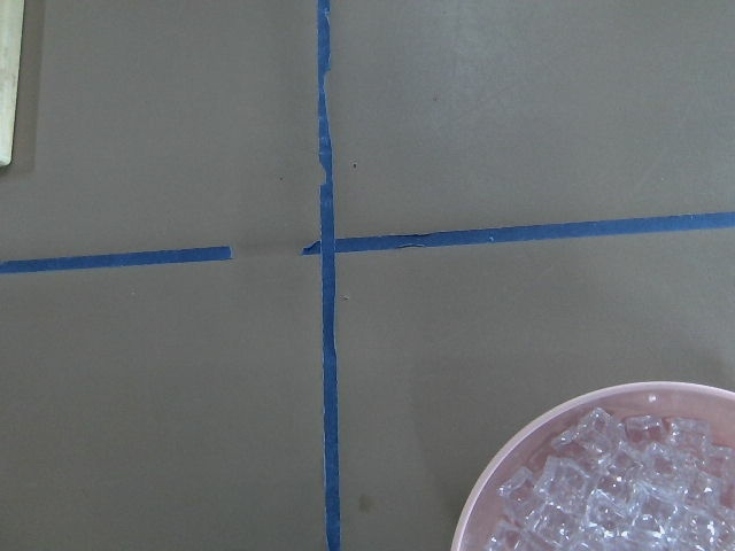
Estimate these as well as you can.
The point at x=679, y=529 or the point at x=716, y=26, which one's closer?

the point at x=679, y=529

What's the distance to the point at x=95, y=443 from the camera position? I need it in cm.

38.4 cm

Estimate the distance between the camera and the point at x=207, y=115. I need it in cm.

40.6 cm

